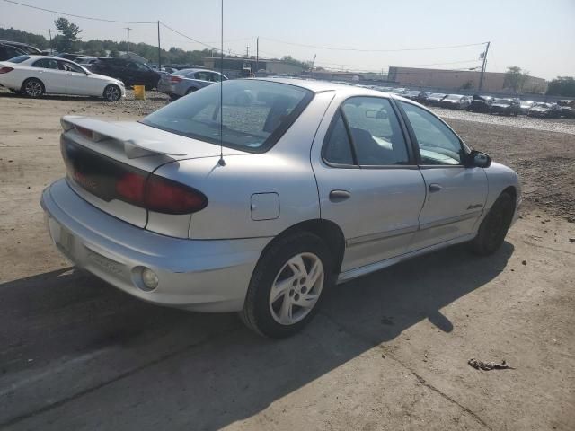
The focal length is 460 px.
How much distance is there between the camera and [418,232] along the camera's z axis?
12.0ft

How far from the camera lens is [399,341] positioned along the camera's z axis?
3.12 metres

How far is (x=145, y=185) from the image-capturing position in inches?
92.7

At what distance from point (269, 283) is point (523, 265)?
3313 millimetres

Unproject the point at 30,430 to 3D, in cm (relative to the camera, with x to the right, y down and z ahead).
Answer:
(-115, 97, 206)

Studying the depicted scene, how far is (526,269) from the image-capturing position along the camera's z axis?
4656 mm

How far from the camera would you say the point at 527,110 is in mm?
40500

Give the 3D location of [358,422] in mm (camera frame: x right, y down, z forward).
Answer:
(366, 1060, 2355)

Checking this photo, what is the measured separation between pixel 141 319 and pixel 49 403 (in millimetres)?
850

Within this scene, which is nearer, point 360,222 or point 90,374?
point 90,374

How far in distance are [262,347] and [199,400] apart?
2.02ft

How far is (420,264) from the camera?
4.55 m

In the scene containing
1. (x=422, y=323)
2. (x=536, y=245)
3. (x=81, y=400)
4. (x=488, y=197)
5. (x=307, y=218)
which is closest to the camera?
(x=81, y=400)

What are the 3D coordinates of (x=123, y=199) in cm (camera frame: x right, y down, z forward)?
(-88, -8, 248)

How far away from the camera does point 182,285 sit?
7.62 ft

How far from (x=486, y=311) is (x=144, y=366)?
2648mm

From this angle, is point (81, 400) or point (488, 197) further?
point (488, 197)

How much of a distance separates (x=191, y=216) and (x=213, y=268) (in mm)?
290

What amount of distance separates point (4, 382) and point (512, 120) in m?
34.6

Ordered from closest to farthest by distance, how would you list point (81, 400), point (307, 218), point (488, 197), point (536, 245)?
point (81, 400) < point (307, 218) < point (488, 197) < point (536, 245)

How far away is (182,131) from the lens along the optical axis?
302cm

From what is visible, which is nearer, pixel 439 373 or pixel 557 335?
pixel 439 373

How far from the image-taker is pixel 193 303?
7.90ft
